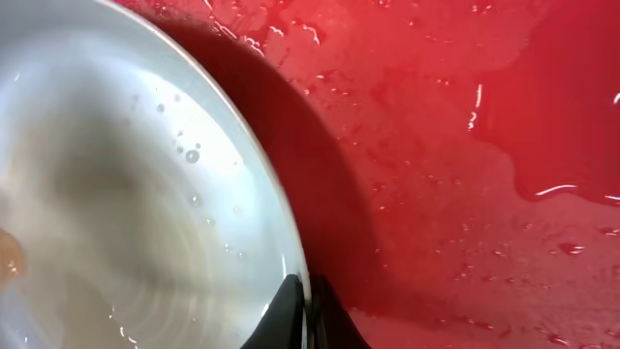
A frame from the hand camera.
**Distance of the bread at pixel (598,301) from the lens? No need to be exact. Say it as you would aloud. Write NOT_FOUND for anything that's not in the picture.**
NOT_FOUND

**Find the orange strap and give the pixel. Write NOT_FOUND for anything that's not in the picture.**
NOT_FOUND

**Less than 30 millimetres between the lens and the red tray at pixel (562,144)? Write NOT_FOUND for anything that's not in the picture.**
No

